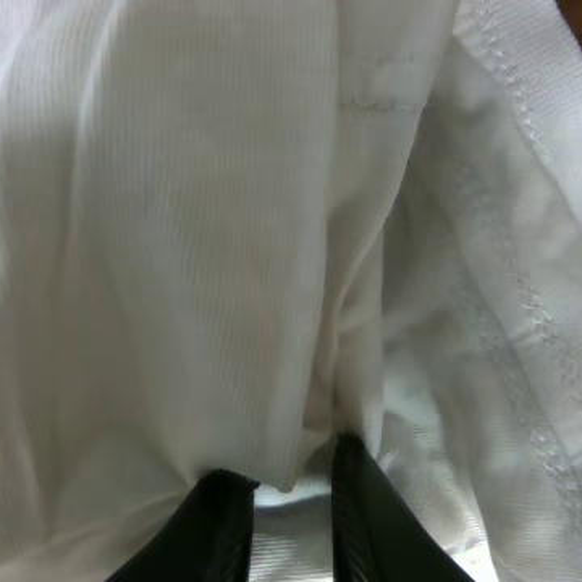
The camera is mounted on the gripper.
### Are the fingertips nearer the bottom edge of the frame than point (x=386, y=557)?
No.

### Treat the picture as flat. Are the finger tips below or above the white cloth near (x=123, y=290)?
Below.

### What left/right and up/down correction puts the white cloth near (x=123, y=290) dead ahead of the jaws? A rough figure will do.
0.03 meters to the left, then 0.04 meters up.

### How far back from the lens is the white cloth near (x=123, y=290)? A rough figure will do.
0.08 meters.

